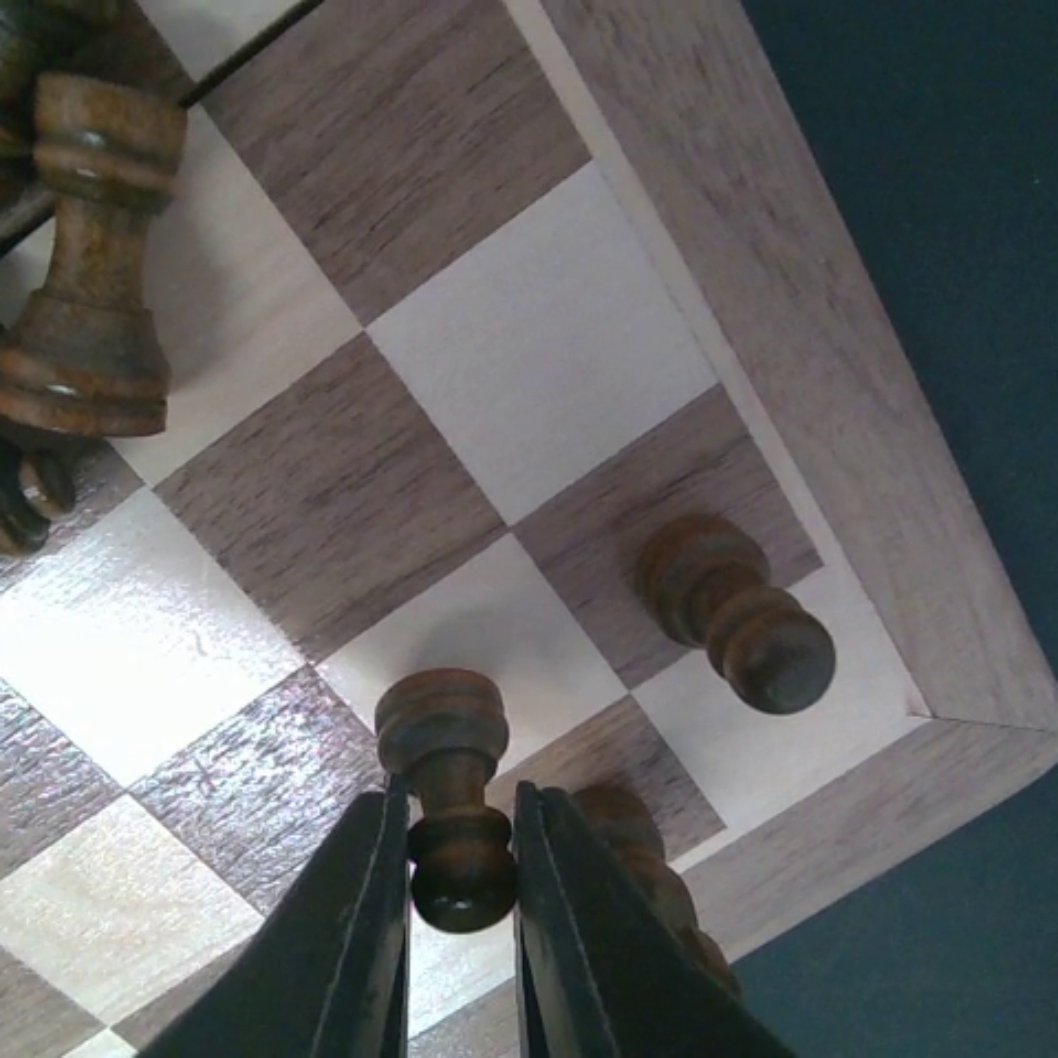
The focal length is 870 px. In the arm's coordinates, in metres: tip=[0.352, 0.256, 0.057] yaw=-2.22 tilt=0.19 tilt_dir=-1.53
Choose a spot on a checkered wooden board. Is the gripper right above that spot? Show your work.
Checkered wooden board: at (40, 783)
Going straight down, the gripper lands at: (461, 831)
Gap right in the image ≈ -0.053 m
Gap up in the image ≈ -0.003 m
Image right, in the arm's axes = (cos(yaw), sin(yaw)) = (cos(-2.22), sin(-2.22)) = (-0.605, -0.797)
Image up, in the arm's axes = (-sin(yaw), cos(yaw)) = (0.797, -0.605)
Move = gap right · image right + gap up · image up = -0.053 · (-0.605, -0.797) + (-0.003) · (0.797, -0.605) = (0.030, 0.044) m
Target = tip + move = (0.352, 0.256) + (0.030, 0.044) = (0.382, 0.300) m
Length of the move = √(0.030² + 0.044²) = 0.053 m
Lined up (within 0.02 m)? 0.053 ≥ 0.02, so no
